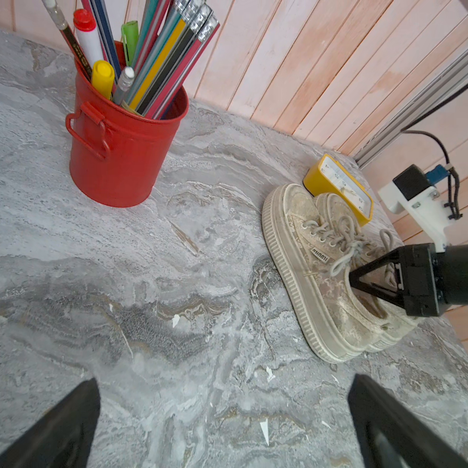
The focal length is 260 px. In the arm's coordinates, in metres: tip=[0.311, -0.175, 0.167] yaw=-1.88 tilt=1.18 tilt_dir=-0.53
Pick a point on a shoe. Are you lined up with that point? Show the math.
Shoe: pixel (311, 254)
Spot straight below the gripper: (131, 422)
Error right in the image ≈ 0.193 m
Error up in the image ≈ 0.184 m
Image right, in the arm's axes = (cos(yaw), sin(yaw)) = (cos(-1.88), sin(-1.88)) = (-0.304, -0.953)
Image up, in the arm's axes = (-sin(yaw), cos(yaw)) = (0.953, -0.304)
Move = error right × image right + error up × image up = 0.193 × (-0.304, -0.953) + 0.184 × (0.953, -0.304) = (0.117, -0.240) m
Target = tip + move = (0.311, -0.175) + (0.117, -0.240) = (0.428, -0.415) m
Length of the move = √(0.117² + (-0.240)²) = 0.267 m
Lined up (within 0.02 m)? 0.267 ≥ 0.02, so no
